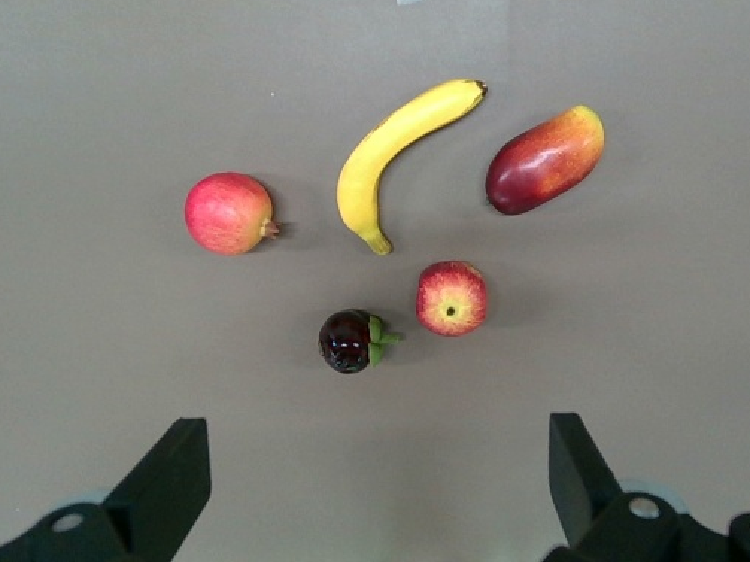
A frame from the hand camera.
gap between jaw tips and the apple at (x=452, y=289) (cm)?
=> 36.7
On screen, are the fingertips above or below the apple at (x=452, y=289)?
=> below
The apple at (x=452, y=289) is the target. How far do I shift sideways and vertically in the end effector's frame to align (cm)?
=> right by 4.0, then down by 4.2
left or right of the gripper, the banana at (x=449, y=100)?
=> right
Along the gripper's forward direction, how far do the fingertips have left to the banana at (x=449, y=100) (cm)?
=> 37.1
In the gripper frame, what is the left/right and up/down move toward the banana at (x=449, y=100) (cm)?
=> right by 3.7, then up by 13.0
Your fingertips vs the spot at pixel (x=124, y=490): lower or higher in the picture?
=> higher
